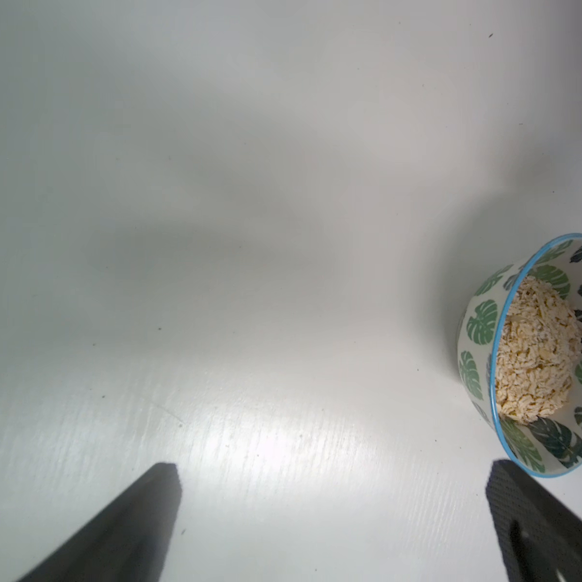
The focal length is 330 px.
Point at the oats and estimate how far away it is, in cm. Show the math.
Location: (532, 353)
Endpoints: (522, 424), (554, 288)
Size in the image = √((554 - 522)² + (424 - 288)²) = 140 px
Actual size ≈ 8.1 cm
Distance = focal length · actual size / size in the image = 330 · 8.1 / 140 = 19.1 cm
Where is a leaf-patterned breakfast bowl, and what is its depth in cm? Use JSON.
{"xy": [477, 323], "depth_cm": 16.9}
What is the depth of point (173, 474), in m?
0.094
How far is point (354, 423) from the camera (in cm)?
18.3
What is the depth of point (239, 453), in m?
0.158
